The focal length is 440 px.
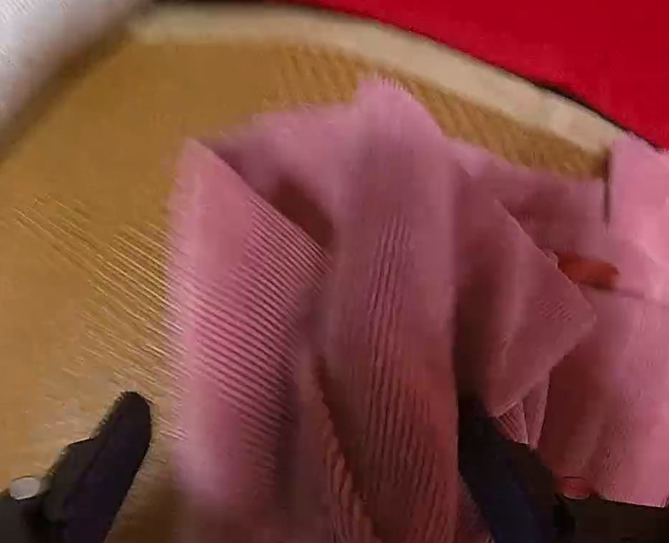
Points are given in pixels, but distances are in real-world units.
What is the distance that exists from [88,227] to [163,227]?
0.179 ft

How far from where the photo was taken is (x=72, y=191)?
0.813ft

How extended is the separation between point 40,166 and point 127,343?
0.558 feet

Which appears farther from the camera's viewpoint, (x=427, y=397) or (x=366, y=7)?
(x=366, y=7)

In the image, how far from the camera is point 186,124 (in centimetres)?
25.5

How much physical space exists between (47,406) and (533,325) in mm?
225

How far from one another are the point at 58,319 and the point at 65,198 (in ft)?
0.281

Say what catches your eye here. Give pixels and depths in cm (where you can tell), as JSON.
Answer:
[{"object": "garment", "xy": [431, 344]}, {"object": "mat", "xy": [58, 235], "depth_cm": 23.5}]

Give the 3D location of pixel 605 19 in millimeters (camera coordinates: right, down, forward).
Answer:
(161, -144, 192)

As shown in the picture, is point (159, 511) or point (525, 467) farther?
point (159, 511)

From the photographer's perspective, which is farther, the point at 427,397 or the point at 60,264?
the point at 60,264

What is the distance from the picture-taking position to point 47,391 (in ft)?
0.636

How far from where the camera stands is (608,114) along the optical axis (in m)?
0.222

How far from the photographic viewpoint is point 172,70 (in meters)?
0.283

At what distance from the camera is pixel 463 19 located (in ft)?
0.783

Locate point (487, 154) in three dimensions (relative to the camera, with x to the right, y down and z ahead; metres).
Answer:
(0.080, -0.060, 0.214)

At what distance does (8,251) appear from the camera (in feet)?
0.777

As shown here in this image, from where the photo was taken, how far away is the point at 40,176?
26.0 cm
